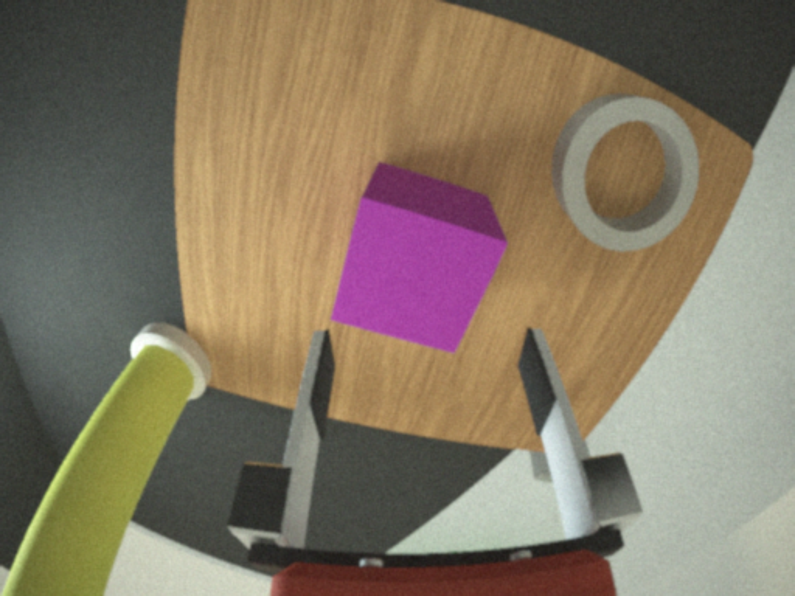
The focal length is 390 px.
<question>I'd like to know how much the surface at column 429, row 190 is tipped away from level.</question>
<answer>~90°.</answer>
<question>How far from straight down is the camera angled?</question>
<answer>~33°.</answer>
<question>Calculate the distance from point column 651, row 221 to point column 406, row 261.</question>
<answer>~17.8 cm.</answer>
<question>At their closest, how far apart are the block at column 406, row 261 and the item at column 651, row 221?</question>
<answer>~4.6 cm.</answer>
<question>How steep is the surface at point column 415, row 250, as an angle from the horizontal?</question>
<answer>~0°.</answer>
